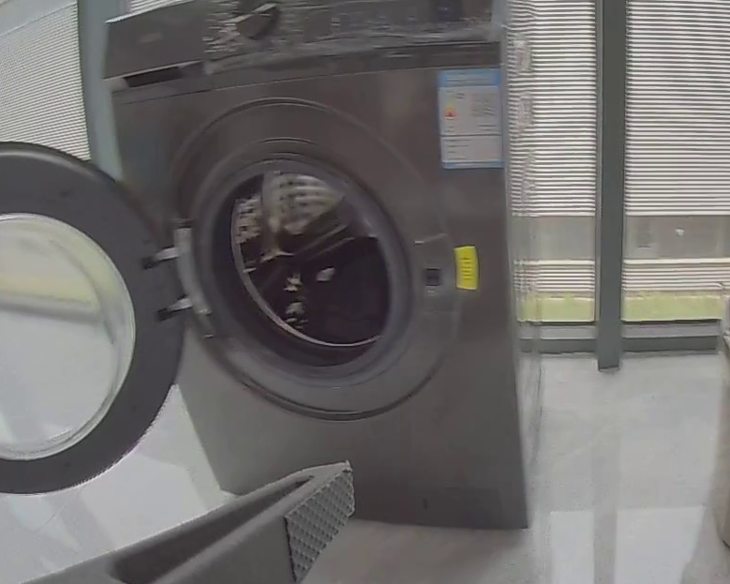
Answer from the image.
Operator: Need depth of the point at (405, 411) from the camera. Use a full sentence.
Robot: The point at (405, 411) is at a depth of 703 mm.
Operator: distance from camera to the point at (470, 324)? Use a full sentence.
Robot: The distance between the lens and the point at (470, 324) is 605 mm.
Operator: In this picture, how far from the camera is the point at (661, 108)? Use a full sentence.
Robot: The depth of the point at (661, 108) is 896 mm.
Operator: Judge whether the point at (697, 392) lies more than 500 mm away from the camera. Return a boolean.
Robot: true
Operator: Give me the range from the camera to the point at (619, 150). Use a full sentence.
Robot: From the lens, the point at (619, 150) is about 883 mm away.
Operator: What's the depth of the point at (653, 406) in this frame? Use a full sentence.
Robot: Along the camera's viewing axis, the point at (653, 406) is 921 mm out.
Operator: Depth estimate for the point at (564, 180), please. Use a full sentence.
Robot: From the lens, the point at (564, 180) is about 1048 mm away.
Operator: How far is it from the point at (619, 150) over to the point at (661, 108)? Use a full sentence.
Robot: Measured point to point, the point at (619, 150) and the point at (661, 108) are 174 mm apart.
